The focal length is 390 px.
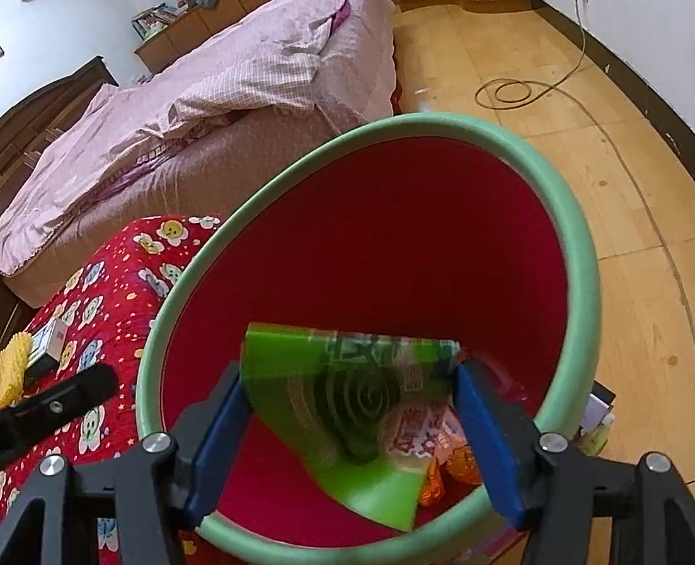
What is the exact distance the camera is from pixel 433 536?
0.329ft

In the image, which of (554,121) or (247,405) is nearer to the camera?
(247,405)

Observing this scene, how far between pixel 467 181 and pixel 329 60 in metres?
0.723

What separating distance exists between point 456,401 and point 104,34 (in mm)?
3831

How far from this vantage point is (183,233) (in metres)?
0.437

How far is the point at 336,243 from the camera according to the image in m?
0.284

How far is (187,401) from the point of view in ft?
0.692

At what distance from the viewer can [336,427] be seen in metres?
0.111

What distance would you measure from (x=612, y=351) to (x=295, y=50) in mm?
887

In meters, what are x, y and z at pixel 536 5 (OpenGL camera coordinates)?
(1.032, 1.496, -1.522)

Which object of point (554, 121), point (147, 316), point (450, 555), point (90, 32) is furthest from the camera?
point (90, 32)

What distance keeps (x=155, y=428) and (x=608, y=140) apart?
1.206 m

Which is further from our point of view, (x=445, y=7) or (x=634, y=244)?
(x=445, y=7)

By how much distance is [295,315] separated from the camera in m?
0.295

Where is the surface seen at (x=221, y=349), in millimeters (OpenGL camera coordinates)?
(-87, -46, -254)

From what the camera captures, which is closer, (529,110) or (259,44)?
(259,44)

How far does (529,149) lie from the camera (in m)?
0.152

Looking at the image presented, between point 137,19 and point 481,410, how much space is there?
4153 millimetres

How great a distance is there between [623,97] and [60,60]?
3490 millimetres

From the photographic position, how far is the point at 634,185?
759 millimetres

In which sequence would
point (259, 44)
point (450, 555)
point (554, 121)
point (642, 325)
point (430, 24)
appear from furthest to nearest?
point (430, 24) → point (554, 121) → point (259, 44) → point (642, 325) → point (450, 555)

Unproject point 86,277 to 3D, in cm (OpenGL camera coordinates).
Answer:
(-30.2, 0.3, -37.6)

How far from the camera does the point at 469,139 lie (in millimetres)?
183
